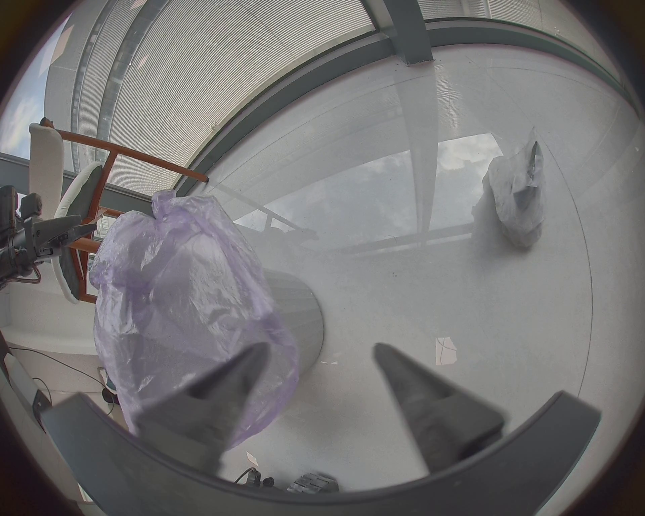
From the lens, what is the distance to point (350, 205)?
0.253 meters

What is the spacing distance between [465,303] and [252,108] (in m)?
0.680

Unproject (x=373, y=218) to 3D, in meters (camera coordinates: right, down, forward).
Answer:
(0.073, -0.055, 0.233)

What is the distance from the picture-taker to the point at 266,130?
0.417 metres

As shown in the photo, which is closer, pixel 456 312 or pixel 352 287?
pixel 456 312

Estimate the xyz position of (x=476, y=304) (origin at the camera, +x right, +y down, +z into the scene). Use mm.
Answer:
(177, 52, 153)

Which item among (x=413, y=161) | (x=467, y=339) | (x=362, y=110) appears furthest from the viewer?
(x=362, y=110)

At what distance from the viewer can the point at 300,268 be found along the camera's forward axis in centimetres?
28.8

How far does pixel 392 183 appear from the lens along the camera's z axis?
0.222 metres

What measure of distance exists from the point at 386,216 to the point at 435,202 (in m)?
0.067

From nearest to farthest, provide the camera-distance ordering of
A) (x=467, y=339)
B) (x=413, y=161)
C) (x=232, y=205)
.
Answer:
(x=467, y=339)
(x=413, y=161)
(x=232, y=205)

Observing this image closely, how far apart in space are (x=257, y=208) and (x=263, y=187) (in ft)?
0.169

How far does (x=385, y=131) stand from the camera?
0.769 feet

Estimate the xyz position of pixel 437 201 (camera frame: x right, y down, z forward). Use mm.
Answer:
(148, -72, 189)

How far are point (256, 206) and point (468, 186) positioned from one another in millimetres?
391

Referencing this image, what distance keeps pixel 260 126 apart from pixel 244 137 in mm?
76

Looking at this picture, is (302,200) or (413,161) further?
(302,200)

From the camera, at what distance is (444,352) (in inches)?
6.44

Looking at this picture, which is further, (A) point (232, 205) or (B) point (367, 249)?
(A) point (232, 205)

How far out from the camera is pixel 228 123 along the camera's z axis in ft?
1.596

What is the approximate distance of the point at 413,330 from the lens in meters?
0.188

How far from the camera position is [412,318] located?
0.626 feet

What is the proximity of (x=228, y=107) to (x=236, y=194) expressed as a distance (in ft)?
1.135
